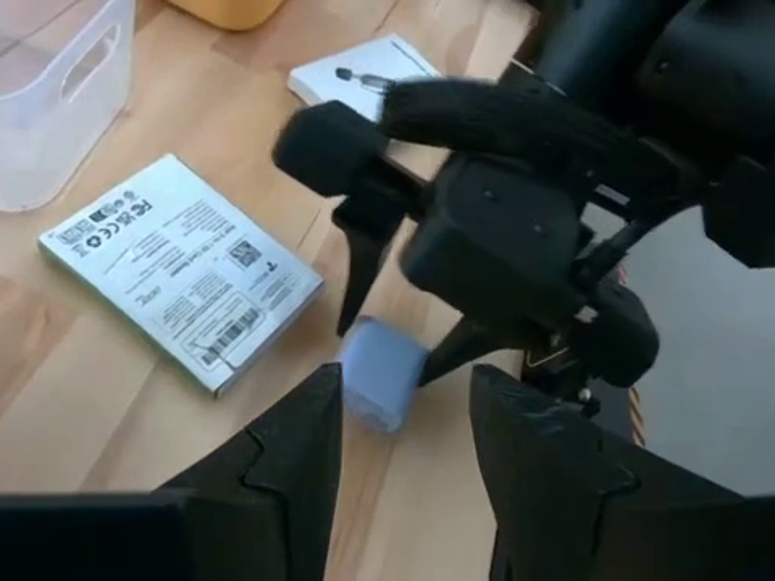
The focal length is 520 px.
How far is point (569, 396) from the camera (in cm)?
28.8
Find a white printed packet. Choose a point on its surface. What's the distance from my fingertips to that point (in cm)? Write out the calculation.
Where the fingertips would meet: pixel (409, 387), depth ≈ 11.0 cm
White printed packet: pixel (181, 268), depth ≈ 25.3 cm
Forward = object depth - fingertip depth = 25.3 - 11.0 = 14.3 cm
Right of the fingertips ≈ -9.7 cm
Down from the fingertips ≈ -3.2 cm
Distance = √(forward² + right² + down²) = √(14.3² + (-9.7)² + (-3.2)²) = 17.6 cm
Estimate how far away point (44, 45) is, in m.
0.322
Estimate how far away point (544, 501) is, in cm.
7.3
